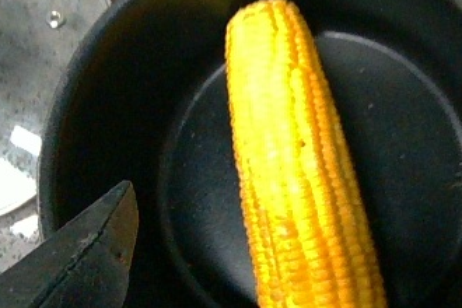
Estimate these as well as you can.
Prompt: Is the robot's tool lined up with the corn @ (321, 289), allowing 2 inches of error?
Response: no

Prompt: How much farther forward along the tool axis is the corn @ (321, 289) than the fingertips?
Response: approx. 6 centimetres

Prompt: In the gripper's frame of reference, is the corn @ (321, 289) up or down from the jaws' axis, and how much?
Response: down 11 centimetres

